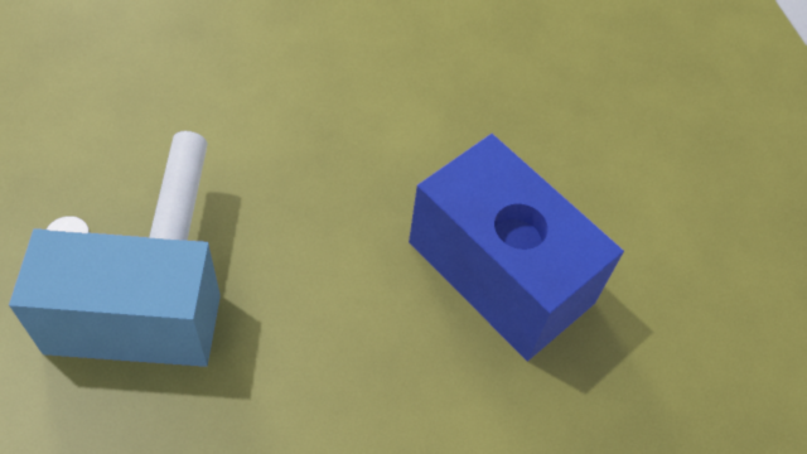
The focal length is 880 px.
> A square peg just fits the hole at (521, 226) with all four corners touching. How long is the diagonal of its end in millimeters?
25
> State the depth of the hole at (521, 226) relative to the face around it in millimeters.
13
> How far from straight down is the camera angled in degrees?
32
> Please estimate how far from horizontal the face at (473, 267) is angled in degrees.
90
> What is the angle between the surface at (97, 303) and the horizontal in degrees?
0
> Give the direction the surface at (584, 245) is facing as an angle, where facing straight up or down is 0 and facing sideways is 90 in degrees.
0
